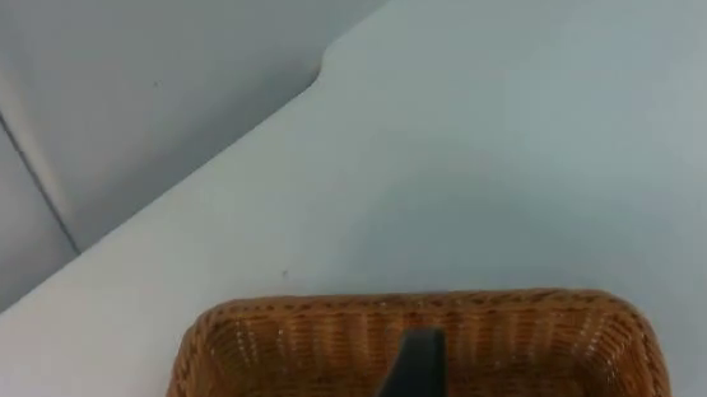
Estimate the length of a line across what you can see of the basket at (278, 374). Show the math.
Real size ≈ 29.5 cm
Edge pixels: (172, 373), (665, 373)
Size in the image = 665 - 172 = 493 px
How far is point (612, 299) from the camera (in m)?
0.506
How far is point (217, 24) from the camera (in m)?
0.635
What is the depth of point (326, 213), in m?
0.632
